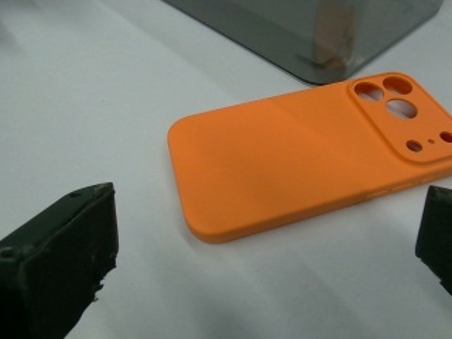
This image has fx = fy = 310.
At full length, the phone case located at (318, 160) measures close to 14.8 centimeters.
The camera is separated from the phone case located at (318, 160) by 15.0 centimeters.
